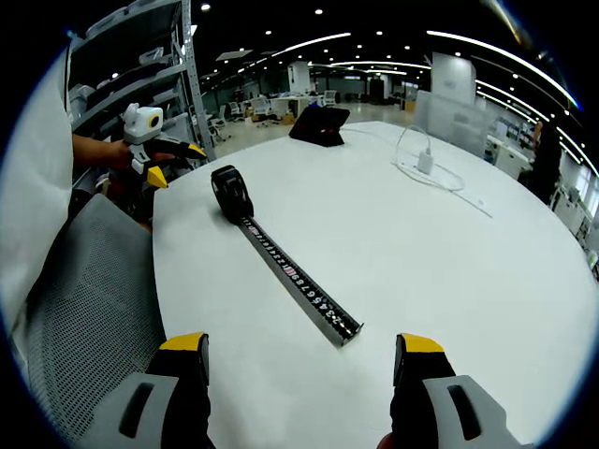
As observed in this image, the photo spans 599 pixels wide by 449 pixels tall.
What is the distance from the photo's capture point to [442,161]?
443 mm

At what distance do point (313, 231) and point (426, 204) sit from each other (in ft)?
0.71

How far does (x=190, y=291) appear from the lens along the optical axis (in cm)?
21.7

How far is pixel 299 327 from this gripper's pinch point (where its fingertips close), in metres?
0.06

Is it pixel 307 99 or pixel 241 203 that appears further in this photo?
pixel 307 99

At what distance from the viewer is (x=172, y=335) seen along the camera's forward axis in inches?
6.78

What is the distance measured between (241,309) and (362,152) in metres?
0.46

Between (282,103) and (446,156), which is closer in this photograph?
(446,156)

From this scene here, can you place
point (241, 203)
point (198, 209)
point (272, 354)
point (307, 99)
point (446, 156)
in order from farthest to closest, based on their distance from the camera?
point (307, 99) → point (446, 156) → point (198, 209) → point (241, 203) → point (272, 354)

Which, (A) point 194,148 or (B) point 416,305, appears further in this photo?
(A) point 194,148

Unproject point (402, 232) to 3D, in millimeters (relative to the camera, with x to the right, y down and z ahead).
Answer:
(144, -7, 260)

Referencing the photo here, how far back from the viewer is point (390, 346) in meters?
0.16

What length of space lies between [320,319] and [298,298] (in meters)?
0.03

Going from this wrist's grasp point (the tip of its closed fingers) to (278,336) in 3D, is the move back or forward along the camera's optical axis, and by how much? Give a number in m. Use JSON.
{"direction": "forward", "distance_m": 0.051}

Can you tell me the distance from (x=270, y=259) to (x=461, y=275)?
255mm

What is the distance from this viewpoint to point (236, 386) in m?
0.14

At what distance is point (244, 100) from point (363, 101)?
3.52m

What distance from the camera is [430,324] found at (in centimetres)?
16.4

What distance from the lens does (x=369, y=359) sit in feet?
0.49

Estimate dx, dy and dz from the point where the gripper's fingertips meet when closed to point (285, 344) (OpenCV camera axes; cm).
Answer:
(-2.0, 4.1, 4.4)

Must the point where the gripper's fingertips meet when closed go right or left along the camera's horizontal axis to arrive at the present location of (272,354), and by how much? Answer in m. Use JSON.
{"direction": "left", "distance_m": 0.032}

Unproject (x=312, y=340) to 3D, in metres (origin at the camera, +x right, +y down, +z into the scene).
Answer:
(0.009, 0.099, 0.171)

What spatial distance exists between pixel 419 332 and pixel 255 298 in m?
0.18

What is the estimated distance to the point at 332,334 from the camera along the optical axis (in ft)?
0.57

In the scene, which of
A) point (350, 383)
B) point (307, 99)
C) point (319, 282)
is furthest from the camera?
point (307, 99)

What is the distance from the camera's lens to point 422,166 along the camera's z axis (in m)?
0.40

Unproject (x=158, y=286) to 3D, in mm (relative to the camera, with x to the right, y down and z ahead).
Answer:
(-206, 71, 223)
